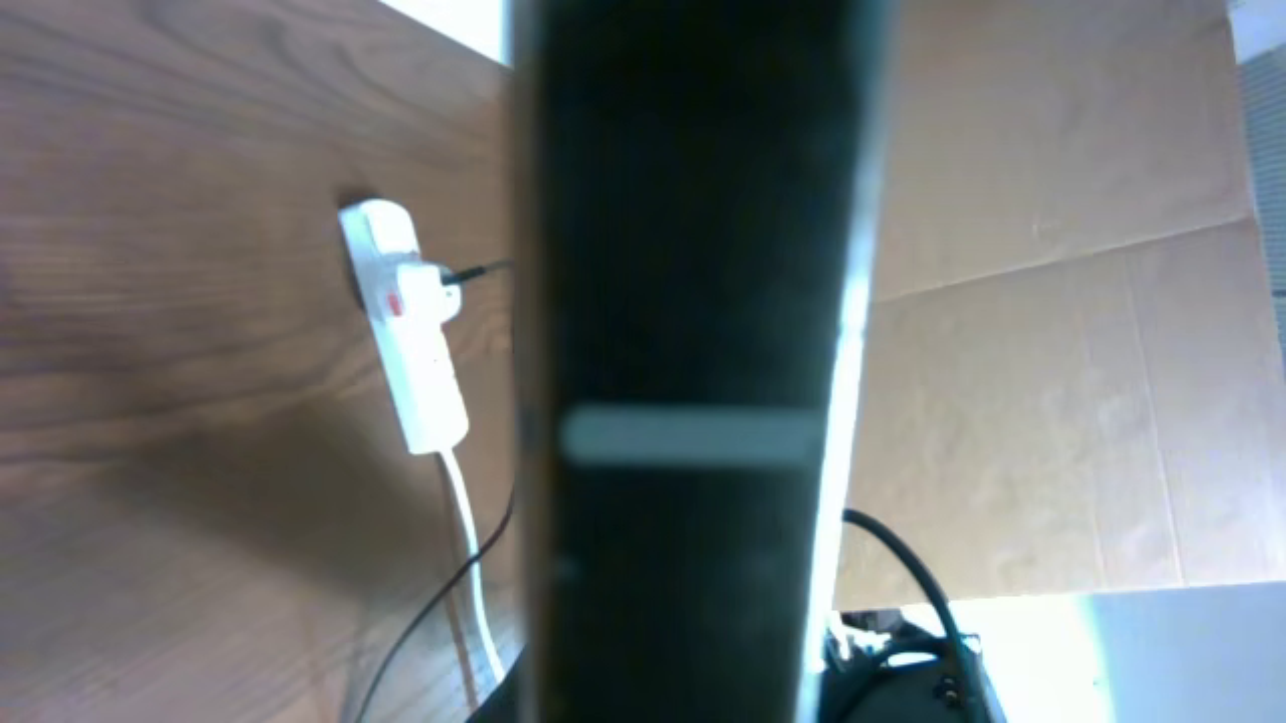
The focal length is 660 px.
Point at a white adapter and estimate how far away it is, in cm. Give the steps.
Location: (412, 304)
Edge pixels: (381, 200), (457, 443)
Span in the image = √((457 − 381)² + (443 − 200)²) = 255 px
Actual span ≈ 21.0 cm
Distance from the camera = focal length × actual span ÷ span in the image = 660 × 21.0 ÷ 255 = 54.4 cm
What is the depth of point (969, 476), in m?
0.826
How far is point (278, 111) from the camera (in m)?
0.481
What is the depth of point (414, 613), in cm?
50.7
